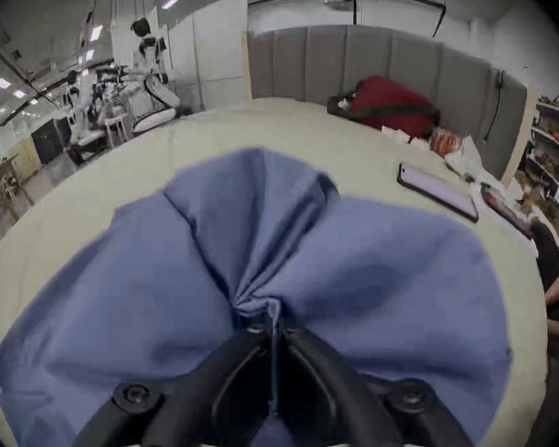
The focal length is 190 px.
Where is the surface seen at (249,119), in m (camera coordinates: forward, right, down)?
(0.491, -0.082, -0.292)

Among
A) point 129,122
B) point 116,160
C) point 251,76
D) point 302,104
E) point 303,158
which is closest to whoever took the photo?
point 303,158

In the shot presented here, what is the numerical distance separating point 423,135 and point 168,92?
2.313m

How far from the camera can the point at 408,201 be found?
0.222m

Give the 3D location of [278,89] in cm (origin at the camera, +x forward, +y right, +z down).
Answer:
(72.2, 0.2, -58.9)

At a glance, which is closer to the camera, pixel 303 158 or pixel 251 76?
pixel 303 158

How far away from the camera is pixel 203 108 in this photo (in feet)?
8.495

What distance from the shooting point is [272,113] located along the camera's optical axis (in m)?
0.529

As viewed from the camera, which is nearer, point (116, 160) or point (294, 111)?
point (116, 160)

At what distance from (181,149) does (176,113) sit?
6.197ft

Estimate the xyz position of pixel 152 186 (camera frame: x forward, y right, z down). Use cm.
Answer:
(24.6, -19.0, -5.7)

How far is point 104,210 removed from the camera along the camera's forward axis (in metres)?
0.210

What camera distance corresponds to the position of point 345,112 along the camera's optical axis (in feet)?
1.689

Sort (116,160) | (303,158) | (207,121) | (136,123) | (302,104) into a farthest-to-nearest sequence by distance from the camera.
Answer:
(136,123) > (302,104) > (207,121) > (116,160) > (303,158)

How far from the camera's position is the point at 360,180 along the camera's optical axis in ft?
0.821

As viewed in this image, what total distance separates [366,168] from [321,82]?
544 millimetres

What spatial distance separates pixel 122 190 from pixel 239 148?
0.217 metres

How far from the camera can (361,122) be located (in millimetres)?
491

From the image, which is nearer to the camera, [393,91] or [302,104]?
[393,91]

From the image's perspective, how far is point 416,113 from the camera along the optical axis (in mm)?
370

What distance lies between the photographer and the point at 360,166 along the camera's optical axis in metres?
0.282

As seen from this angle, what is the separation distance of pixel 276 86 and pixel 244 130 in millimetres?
505

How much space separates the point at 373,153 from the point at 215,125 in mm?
409
